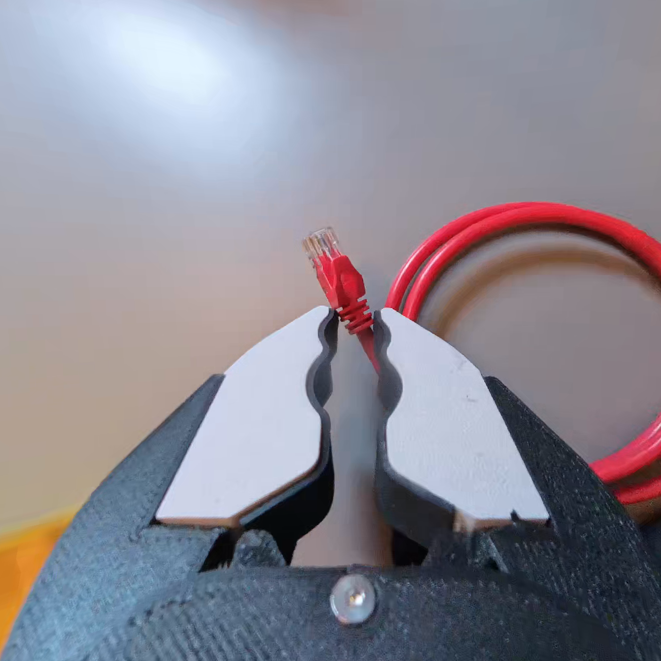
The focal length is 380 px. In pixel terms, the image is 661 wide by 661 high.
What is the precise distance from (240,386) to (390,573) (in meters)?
0.055

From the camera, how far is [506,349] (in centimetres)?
15.0

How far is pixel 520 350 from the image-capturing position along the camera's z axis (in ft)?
0.488

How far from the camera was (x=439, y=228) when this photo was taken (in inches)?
6.25

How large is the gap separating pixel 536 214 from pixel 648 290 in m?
0.053

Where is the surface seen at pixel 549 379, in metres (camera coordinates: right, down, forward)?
(0.088, 0.020, 0.146)

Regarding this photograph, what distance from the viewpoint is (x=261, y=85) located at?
180 mm

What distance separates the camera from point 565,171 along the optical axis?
15.0cm

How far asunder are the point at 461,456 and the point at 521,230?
116 millimetres

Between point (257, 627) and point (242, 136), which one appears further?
point (242, 136)

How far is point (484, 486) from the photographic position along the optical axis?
6.6 centimetres

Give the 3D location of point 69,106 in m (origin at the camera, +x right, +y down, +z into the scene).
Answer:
(-0.126, -0.109, 0.198)

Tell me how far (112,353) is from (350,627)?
17.3 centimetres

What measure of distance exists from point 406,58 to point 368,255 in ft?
0.289

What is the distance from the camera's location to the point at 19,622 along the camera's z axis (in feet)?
0.176

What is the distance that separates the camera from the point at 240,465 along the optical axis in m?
0.073

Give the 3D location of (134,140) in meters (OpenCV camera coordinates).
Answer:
(-0.092, -0.090, 0.190)

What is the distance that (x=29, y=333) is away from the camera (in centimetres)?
19.3

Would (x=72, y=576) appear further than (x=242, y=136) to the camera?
No

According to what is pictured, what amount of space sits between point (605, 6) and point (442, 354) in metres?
0.170
